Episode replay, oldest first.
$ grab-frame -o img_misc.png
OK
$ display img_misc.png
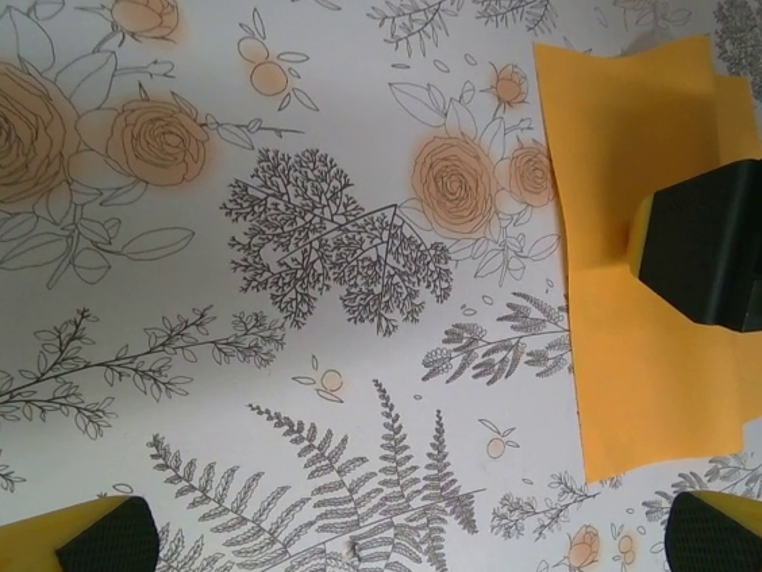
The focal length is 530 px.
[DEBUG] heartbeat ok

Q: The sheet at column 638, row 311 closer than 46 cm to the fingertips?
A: yes
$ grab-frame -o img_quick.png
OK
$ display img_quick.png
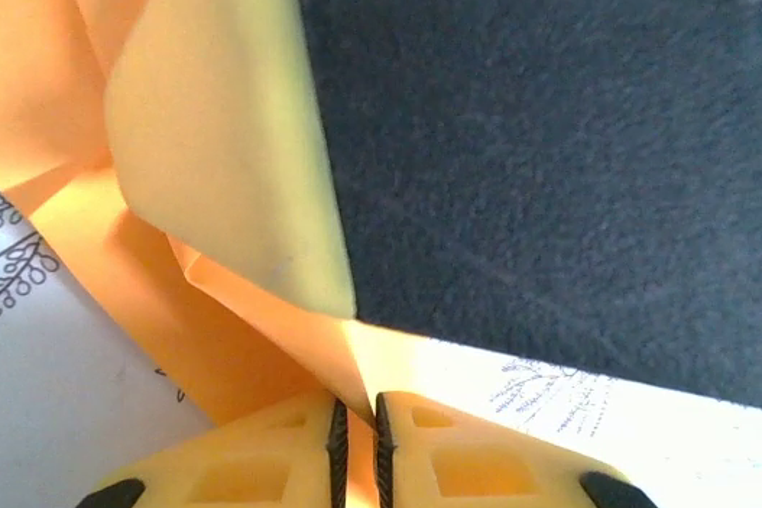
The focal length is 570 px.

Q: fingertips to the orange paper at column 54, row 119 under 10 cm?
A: yes
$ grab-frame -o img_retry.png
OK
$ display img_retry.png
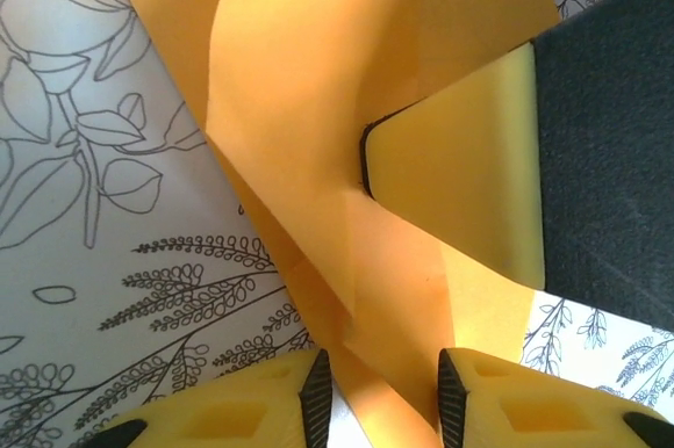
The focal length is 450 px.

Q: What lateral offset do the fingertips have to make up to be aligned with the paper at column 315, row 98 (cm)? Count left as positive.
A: 1.4
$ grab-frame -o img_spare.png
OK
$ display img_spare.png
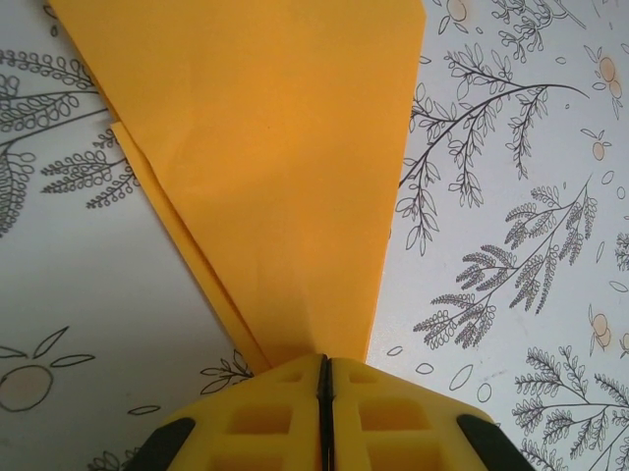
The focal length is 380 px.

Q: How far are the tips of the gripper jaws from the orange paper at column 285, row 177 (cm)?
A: 5.0
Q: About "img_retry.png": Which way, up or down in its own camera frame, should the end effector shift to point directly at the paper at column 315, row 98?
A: up
